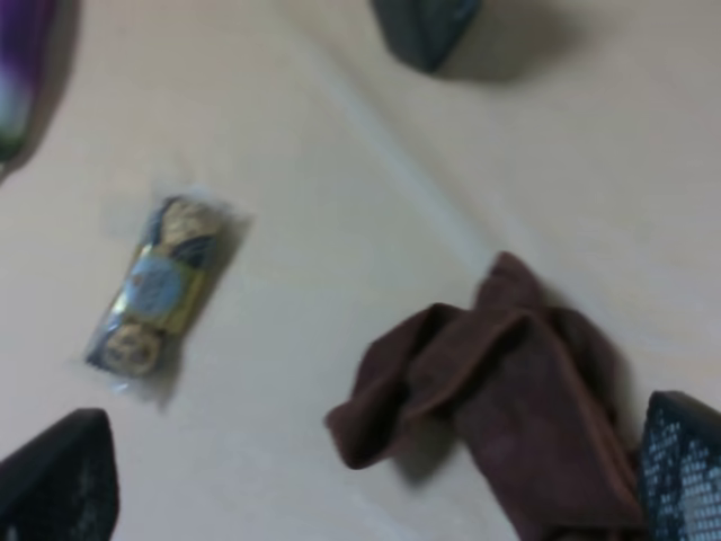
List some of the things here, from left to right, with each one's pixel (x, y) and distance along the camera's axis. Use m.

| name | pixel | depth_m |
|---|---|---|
| purple and green tube | [25, 25] | 0.479 |
| small snack packet | [140, 333] | 0.412 |
| dark brown cloth | [525, 383] | 0.323 |

